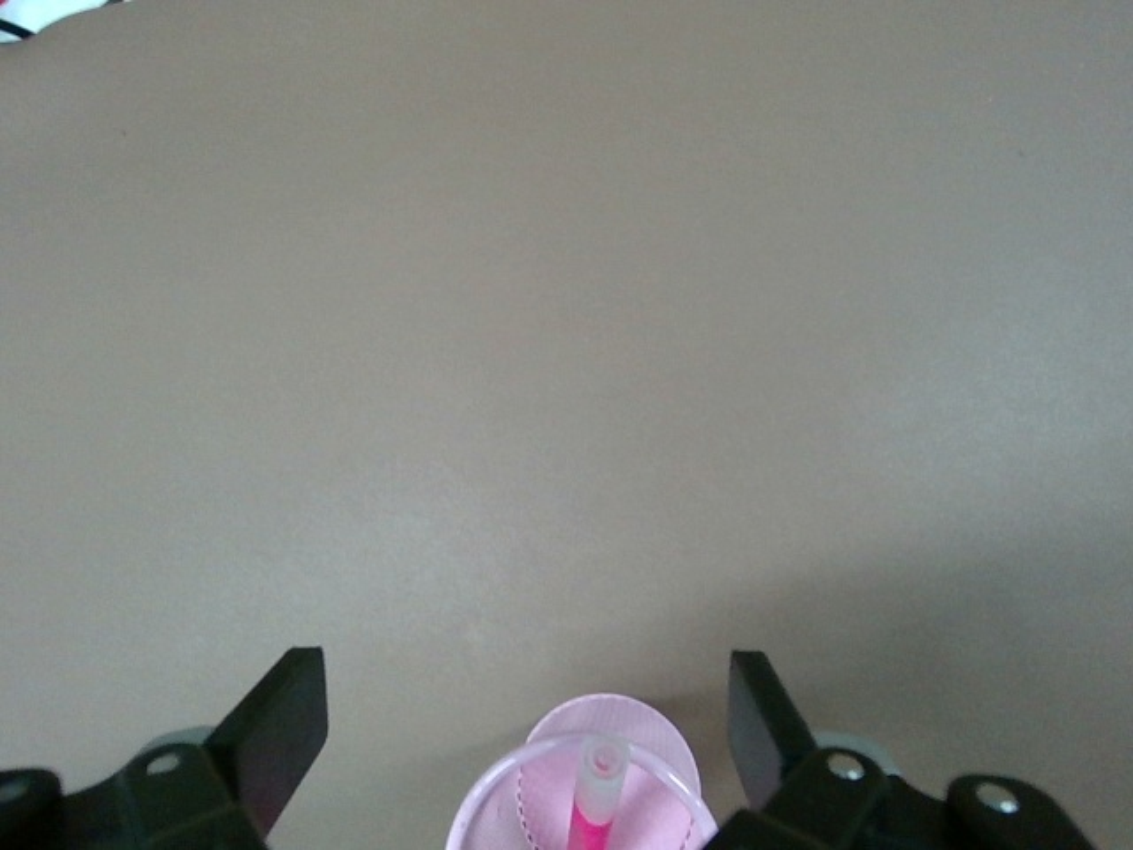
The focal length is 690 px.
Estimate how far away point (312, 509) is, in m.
0.347
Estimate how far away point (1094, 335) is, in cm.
31.8
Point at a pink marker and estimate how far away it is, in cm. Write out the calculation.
Position in the image: (595, 819)
Edges: (576, 789), (621, 799)
Span in the image = √((621 - 576)² + (799 - 789)²) = 46 px
Real span ≈ 1.5 cm
Depth = focal length · real span / span in the image = 690 · 1.5 / 46 = 22.5 cm
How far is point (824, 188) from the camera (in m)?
0.348
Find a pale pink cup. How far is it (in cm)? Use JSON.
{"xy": [482, 808], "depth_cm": 23.1}
